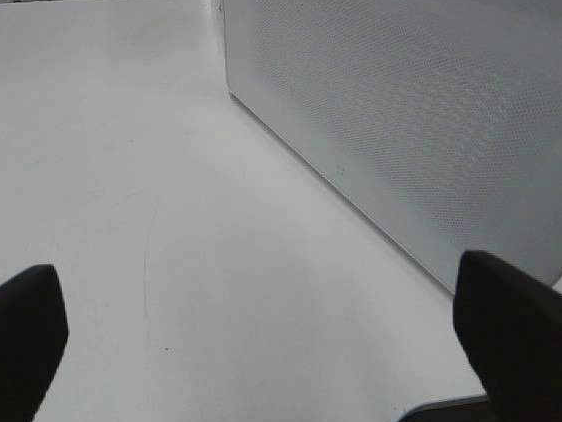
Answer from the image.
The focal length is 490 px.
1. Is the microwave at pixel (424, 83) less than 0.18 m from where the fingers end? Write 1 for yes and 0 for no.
0
